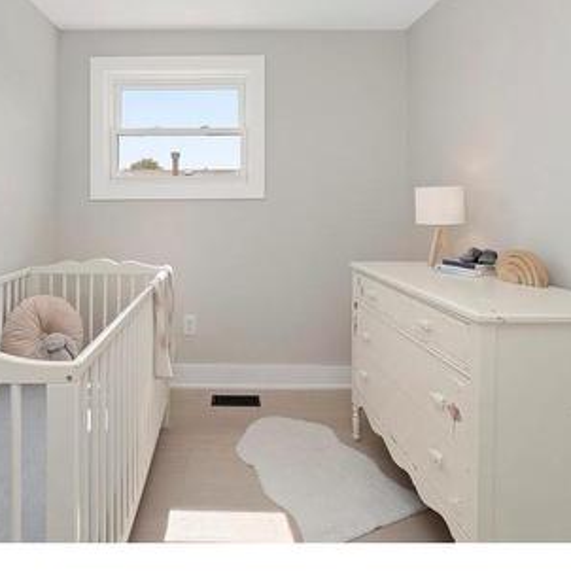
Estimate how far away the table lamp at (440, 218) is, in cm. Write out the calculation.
Endpoints: (433, 185), (435, 266)
Physical size ≈ 35.8 cm
Size in pixels = √((435 − 433)² + (266 − 185)²) = 81 px
Focal length ≈ 470 px
Distance = focal length × physical size / size in pixels = 470 × 35.8 / 81 = 207.7 cm
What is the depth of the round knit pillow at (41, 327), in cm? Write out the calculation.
Endpoints: (1, 328), (84, 328)
Physical size ≈ 36.0 cm
Size in pixels = 84 − 1 = 83 px
Distance = focal length × physical size / size in pixels = 470 × 36.0 / 83 = 203.9 cm
